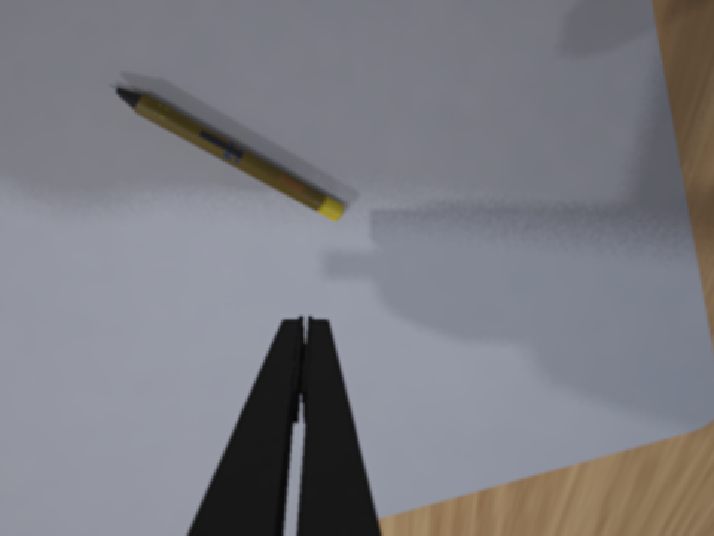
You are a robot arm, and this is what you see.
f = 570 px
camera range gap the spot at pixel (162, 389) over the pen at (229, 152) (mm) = 82
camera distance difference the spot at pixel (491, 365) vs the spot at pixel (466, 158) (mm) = 65
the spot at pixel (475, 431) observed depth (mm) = 303
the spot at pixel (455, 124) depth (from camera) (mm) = 201
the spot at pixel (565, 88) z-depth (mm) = 194
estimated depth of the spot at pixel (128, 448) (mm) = 309
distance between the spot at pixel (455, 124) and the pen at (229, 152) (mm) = 81
